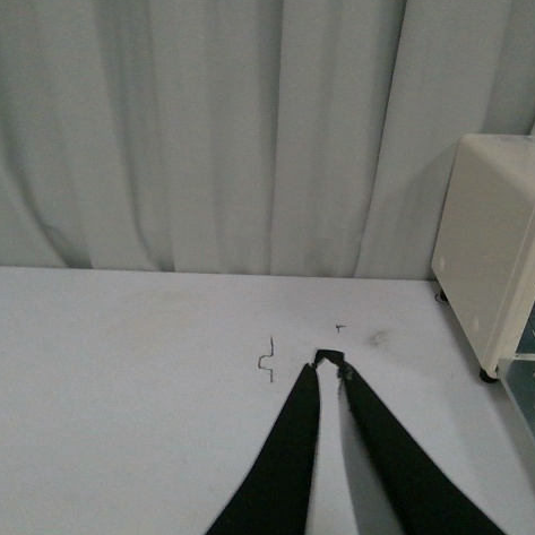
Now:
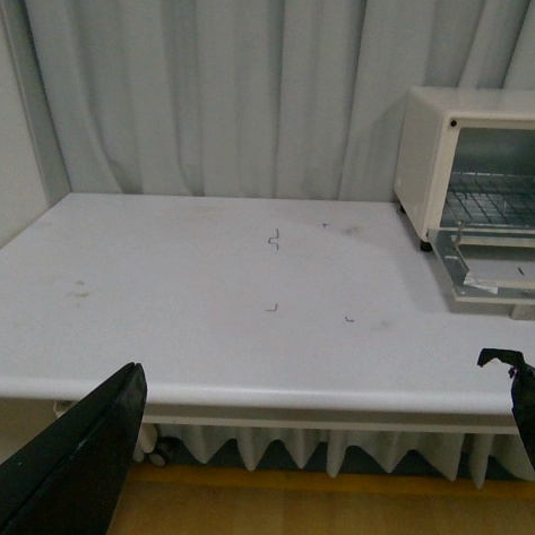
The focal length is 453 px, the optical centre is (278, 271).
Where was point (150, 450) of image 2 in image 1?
hidden
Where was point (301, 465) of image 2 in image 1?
hidden
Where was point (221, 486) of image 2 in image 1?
hidden
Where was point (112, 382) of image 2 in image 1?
on the gripper
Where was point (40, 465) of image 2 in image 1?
on the gripper
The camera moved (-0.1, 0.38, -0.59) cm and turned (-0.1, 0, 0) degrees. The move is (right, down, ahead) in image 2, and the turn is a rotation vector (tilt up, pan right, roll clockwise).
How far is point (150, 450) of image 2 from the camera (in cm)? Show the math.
In image 1: hidden, so can't triangulate
Depth by eye ≈ 97.6 cm
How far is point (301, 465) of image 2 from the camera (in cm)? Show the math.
In image 1: hidden, so can't triangulate
Depth by eye ≈ 94.9 cm
